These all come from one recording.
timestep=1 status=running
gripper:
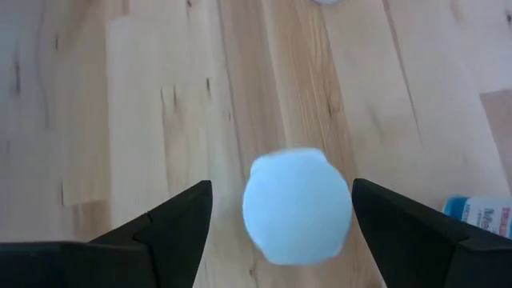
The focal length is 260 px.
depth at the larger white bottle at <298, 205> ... 8.9cm
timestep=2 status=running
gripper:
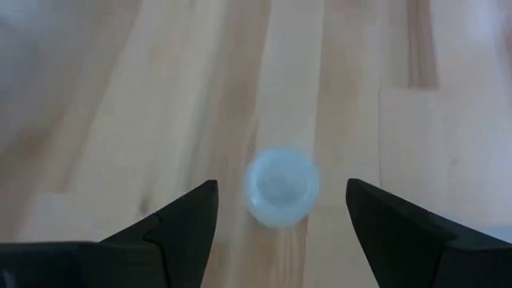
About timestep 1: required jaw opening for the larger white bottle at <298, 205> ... 3.7cm
